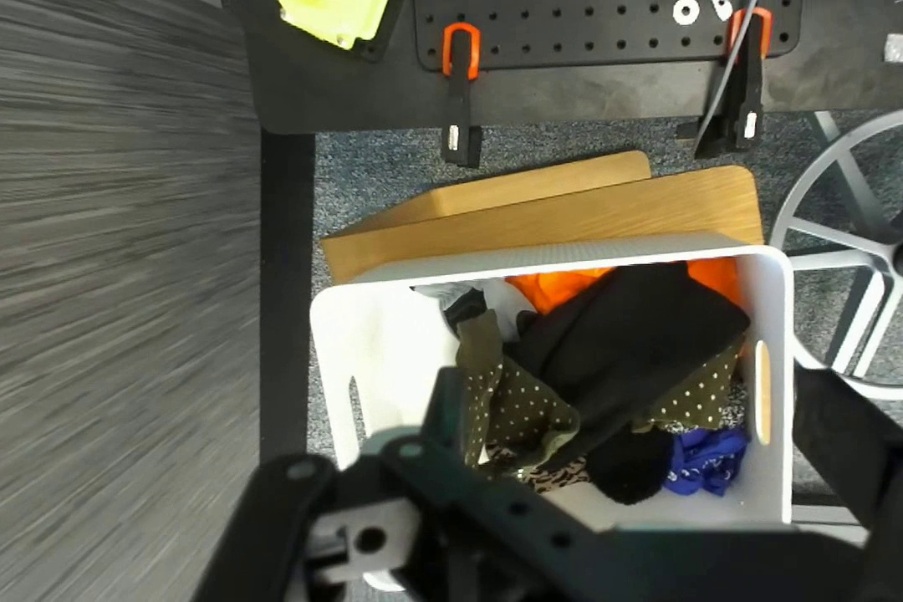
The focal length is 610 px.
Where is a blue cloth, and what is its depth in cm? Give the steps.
Position in the image: (706, 450)
Opposite edges: (671, 460), (740, 462)
Span in the image = sqrt((740 - 671)^2 + (462 - 460)^2) = 69 px
Physical span ≈ 7.2 cm
Depth = focal length * physical span / span in the image = 610 * 7.2 / 69 = 63.7 cm
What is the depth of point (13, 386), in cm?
56.7
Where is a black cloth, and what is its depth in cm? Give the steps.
Position in the image: (647, 324)
Opposite edges: (581, 293), (652, 403)
Span in the image = sqrt((652 - 581)^2 + (403 - 293)^2) = 131 px
Physical span ≈ 11.9 cm
Depth = focal length * physical span / span in the image = 610 * 11.9 / 131 = 55.4 cm
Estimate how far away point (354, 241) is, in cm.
63.2
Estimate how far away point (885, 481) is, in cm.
12.1
